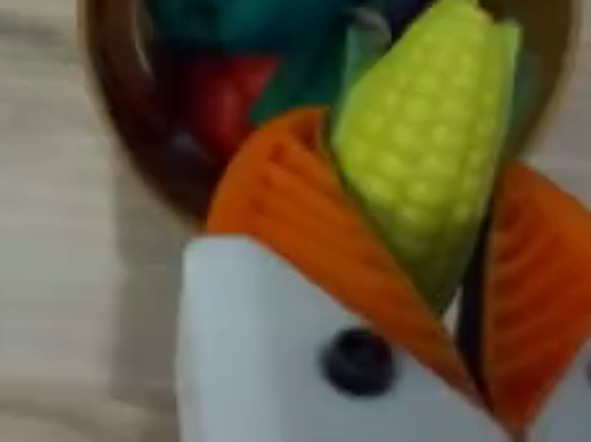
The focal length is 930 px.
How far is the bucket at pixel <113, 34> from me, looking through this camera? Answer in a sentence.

The z-distance from the camera to the bucket at pixel <113, 34> is 29.3 cm.

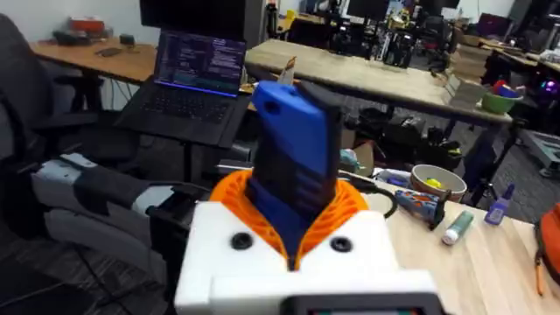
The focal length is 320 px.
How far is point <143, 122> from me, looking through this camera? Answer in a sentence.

The z-distance from the camera to point <143, 122> is 97.2 cm.

